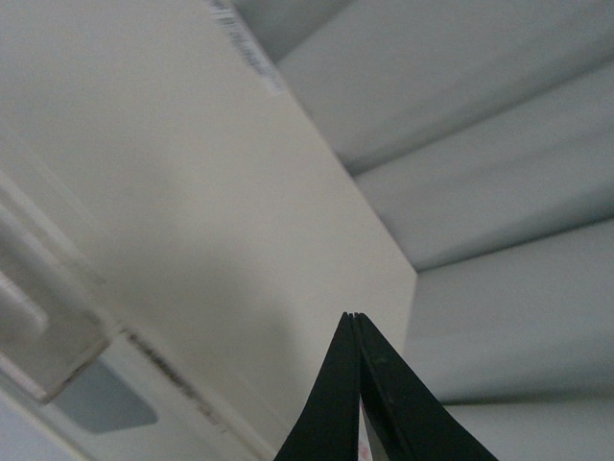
How far off is pixel [176, 84] from whoever took this picture? 188 millimetres
Find the depth of pixel [594, 261]. 248 millimetres
Which is closer: pixel [234, 87], pixel [139, 121]? Pixel [139, 121]
In this picture, how far from the camera is pixel [395, 90]? 246 millimetres
